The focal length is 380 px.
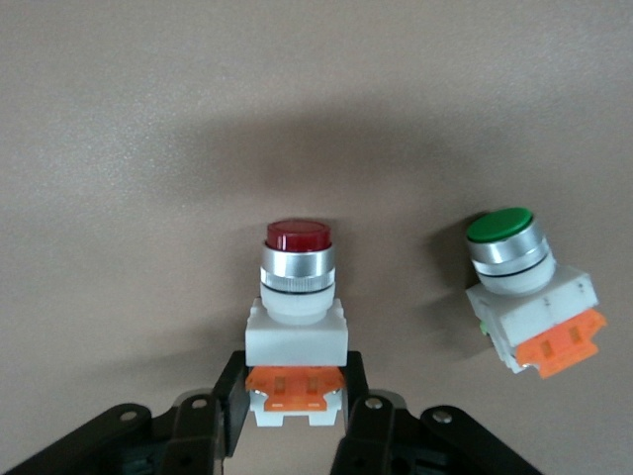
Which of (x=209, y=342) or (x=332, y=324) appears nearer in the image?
(x=332, y=324)

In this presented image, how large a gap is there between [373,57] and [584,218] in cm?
11.6

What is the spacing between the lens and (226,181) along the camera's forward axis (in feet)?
0.50

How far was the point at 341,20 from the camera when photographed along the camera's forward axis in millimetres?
142

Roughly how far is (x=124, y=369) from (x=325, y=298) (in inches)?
3.85

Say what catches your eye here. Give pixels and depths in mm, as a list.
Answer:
- similar green-capped button (529,292): 145 mm

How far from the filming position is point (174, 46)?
0.457 feet

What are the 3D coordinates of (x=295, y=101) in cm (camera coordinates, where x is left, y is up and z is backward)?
(0.9, 5.4, -14.7)

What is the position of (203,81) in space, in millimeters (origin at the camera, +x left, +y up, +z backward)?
(44, 60, -143)

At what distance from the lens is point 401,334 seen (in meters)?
0.17

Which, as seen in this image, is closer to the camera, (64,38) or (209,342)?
(64,38)

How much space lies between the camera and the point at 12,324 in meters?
0.16

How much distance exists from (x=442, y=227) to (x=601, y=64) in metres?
0.09

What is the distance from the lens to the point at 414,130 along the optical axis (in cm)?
15.3

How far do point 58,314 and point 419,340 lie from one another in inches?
6.18

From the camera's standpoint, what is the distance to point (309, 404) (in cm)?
14.6

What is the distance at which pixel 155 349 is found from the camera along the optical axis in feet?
0.55
